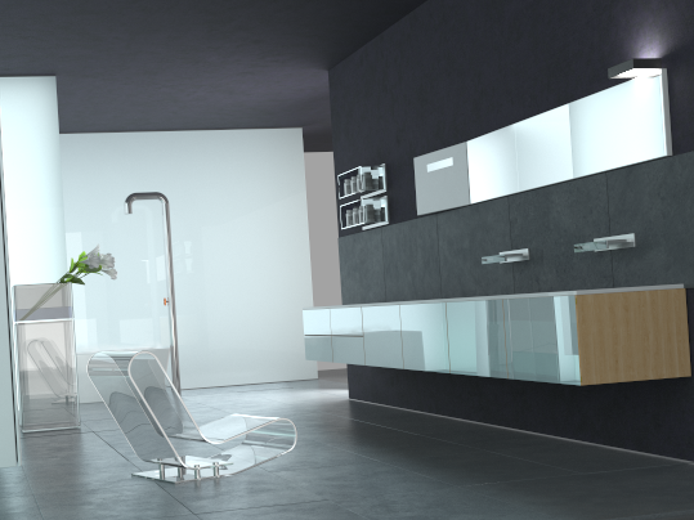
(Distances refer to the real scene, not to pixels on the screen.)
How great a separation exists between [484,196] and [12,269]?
535 cm

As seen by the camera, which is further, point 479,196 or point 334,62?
point 334,62

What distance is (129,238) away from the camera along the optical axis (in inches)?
639

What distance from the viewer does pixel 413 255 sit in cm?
1105

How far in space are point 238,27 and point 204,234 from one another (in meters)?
6.07

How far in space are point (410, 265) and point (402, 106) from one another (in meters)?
1.55

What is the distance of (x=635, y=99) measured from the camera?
7.45 metres

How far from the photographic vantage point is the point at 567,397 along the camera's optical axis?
8481 mm

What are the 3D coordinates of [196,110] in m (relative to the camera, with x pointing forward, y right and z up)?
(15.08, -2.00, 1.99)

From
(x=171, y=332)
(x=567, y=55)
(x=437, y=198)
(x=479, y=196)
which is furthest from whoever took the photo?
(x=171, y=332)

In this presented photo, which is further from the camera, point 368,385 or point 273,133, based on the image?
point 273,133

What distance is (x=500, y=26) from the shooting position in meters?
9.21

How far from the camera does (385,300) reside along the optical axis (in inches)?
465

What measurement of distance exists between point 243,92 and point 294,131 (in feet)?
10.0

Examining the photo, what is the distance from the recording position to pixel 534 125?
8679 mm

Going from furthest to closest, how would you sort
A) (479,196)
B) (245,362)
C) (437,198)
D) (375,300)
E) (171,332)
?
(245,362) > (171,332) > (375,300) > (437,198) > (479,196)

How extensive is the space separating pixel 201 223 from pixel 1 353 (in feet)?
35.8

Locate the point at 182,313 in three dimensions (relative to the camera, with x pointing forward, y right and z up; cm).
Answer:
(1642, -239, -77)

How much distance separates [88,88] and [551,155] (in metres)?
6.57

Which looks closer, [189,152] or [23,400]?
[23,400]

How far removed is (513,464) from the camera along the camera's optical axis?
741 centimetres

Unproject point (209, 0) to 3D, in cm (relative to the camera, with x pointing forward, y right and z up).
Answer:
(989, -119, 224)

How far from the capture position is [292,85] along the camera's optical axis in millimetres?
13958
